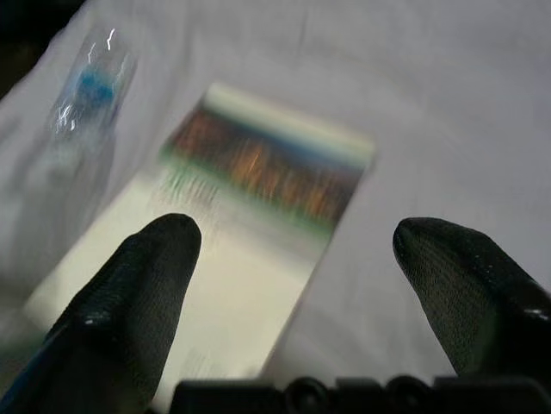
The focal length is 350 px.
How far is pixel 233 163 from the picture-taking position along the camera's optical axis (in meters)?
0.32

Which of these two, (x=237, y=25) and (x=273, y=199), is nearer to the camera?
(x=273, y=199)

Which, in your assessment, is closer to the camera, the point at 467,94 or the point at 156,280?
the point at 156,280

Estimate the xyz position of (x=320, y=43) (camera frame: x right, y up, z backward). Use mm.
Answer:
(52, 186, -407)

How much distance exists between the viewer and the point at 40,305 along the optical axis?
0.893 ft

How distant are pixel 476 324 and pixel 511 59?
16.31 inches

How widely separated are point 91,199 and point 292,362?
221 millimetres

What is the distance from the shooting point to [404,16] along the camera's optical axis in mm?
429

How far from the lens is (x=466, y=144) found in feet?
1.03

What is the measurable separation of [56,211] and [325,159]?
0.24 metres

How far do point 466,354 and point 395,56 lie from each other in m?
0.38

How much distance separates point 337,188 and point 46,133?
0.30m

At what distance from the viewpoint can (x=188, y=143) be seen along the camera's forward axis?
1.103ft

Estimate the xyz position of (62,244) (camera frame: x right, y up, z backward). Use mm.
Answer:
(-179, -34, -293)

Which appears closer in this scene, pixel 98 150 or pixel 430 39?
pixel 98 150

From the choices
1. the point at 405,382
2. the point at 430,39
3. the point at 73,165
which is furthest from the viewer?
the point at 430,39

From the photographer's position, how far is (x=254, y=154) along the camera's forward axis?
324 mm

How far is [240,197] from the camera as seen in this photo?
30.3 cm

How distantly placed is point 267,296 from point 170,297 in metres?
0.19

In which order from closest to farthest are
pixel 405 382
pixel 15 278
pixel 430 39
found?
1. pixel 405 382
2. pixel 15 278
3. pixel 430 39

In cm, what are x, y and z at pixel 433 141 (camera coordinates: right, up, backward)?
(14.3, 5.8, -31.9)

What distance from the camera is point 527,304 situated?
0.195ft

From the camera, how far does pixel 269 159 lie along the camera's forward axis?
32.0 cm
